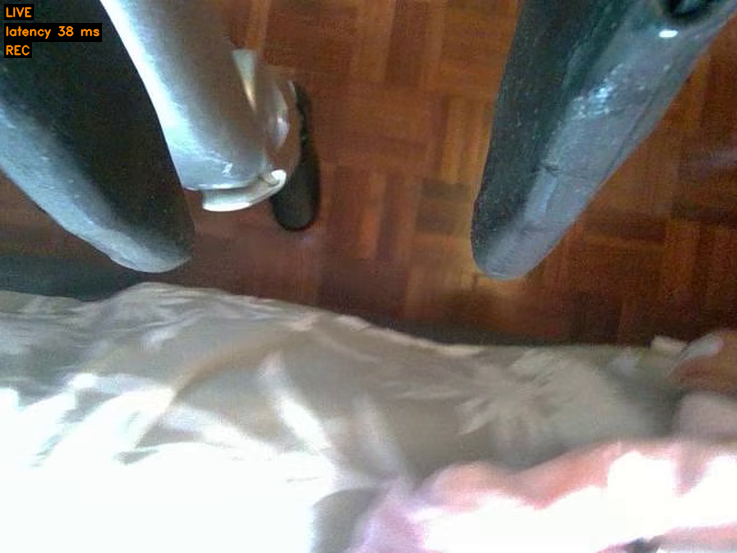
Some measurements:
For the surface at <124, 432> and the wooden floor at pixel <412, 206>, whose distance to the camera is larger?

wooden floor at pixel <412, 206>

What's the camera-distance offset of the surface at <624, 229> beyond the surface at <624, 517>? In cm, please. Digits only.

48.7

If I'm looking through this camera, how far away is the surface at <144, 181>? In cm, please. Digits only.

8.4

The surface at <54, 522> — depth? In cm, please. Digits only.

24.3

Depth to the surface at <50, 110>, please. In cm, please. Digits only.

6.0

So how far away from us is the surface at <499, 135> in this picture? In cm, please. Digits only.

8.3

